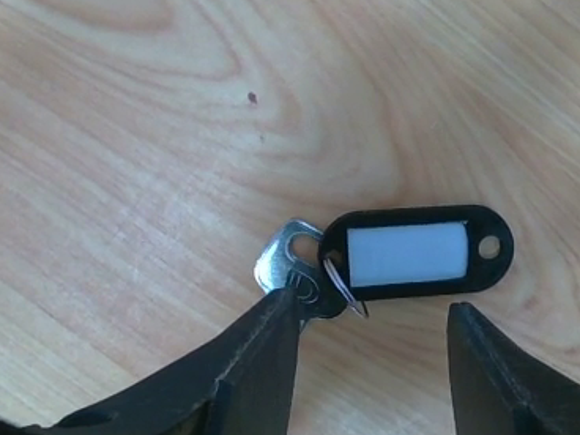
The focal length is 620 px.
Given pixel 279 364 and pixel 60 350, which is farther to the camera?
pixel 60 350

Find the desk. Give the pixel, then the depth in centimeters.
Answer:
(96, 43), 15.1 centimeters

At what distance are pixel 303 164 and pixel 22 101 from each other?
0.221 ft

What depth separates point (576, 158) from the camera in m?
0.147

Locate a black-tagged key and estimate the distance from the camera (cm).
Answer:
[402,252], 14.9 cm

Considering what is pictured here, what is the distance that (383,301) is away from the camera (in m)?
0.155

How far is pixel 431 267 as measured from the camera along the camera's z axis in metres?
0.149

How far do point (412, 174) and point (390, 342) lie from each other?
4.4 cm

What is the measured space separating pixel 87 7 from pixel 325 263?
3.21 inches

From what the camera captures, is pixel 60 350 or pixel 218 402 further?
pixel 60 350

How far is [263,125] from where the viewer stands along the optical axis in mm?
151

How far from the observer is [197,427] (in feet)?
0.242

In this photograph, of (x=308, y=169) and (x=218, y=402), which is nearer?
(x=218, y=402)

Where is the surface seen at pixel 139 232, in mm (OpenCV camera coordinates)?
(-36, 4, 157)

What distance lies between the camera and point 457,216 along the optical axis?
0.487 ft

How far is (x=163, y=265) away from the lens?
157mm

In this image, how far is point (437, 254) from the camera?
14.9cm

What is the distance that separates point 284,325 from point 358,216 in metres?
0.037

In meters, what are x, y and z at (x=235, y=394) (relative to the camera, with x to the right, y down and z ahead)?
(-0.008, 0.025, 0.088)
